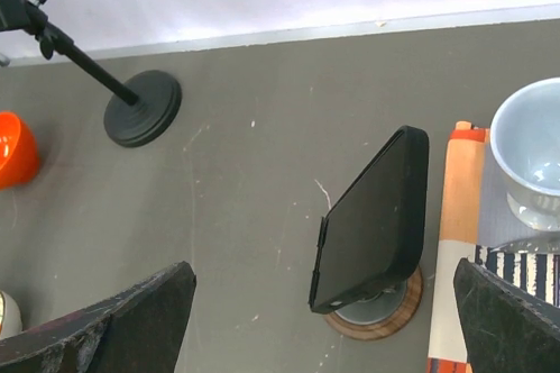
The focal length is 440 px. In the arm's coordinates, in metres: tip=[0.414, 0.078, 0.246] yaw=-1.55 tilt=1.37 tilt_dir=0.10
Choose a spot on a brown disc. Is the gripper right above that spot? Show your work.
Brown disc: at (388, 326)
Where the gripper would land: (424, 368)
Error right in the picture ~ -0.024 m
Error up in the picture ~ 0.033 m
Picture right, in the arm's axes = (cos(yaw), sin(yaw)) = (cos(-1.55), sin(-1.55)) = (0.021, -1.000)
Picture up, in the arm's axes = (-sin(yaw), cos(yaw)) = (1.000, 0.021)
Move = error right * picture right + error up * picture up = -0.024 * (0.021, -1.000) + 0.033 * (1.000, 0.021) = (0.032, 0.025) m
Target = tip + move = (0.414, 0.078) + (0.032, 0.025) = (0.446, 0.103) m
Length of the move = sqrt(0.032**2 + 0.025**2) = 0.041 m
Lined up (within 0.02 m)? 0.041 >= 0.02, so no
